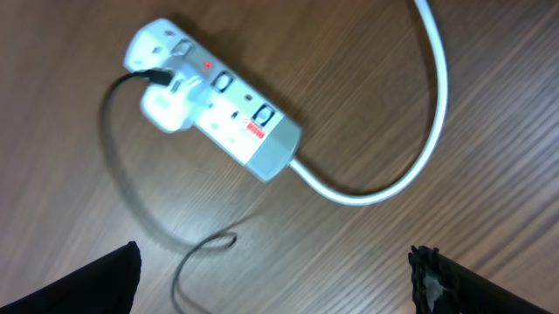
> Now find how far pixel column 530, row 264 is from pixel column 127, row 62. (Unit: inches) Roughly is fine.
~18 in.
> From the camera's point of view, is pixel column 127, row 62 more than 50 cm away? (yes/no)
No.
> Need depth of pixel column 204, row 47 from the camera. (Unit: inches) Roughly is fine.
~12 in.
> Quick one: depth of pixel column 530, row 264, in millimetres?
~274 mm.
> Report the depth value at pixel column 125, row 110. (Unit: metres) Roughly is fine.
~0.35 m.
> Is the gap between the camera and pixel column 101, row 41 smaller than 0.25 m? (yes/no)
No.
